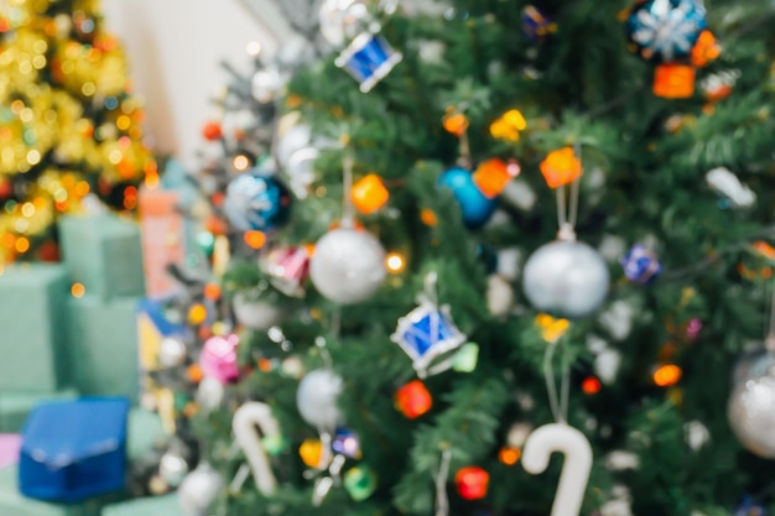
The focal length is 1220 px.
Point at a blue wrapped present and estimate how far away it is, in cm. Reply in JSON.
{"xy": [74, 449], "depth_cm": 166.0}
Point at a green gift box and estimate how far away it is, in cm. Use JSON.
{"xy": [103, 345], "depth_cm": 216.9}
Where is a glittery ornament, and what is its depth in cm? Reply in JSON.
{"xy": [566, 279], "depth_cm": 100.1}
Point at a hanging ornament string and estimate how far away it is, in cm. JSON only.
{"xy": [568, 204], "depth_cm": 109.0}
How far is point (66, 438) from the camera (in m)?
1.688
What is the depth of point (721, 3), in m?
1.090
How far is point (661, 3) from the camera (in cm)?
103.0
